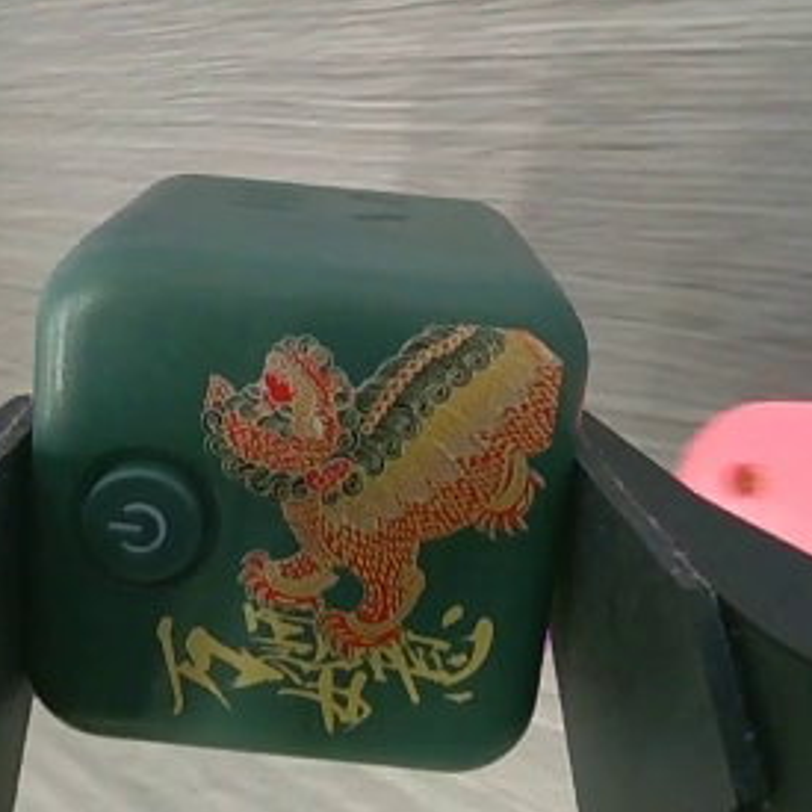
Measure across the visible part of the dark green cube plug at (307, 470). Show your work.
Physical size ≈ 5.3 cm
Endpoints: (32, 444), (564, 496)
Apparent size = √((564 − 32)² + (496 − 444)²) = 535 px
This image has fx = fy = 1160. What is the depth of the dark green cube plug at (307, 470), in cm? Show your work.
Depth = focal length × physical size ÷ apparent size = 1160 × 5.3 ÷ 535 = 11.5 cm
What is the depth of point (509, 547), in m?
0.114
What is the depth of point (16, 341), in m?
0.356
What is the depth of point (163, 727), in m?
0.119
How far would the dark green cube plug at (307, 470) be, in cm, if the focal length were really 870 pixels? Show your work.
Depth = focal length × physical size ÷ apparent size = 870 × 5.3 ÷ 535 = 8.6 cm
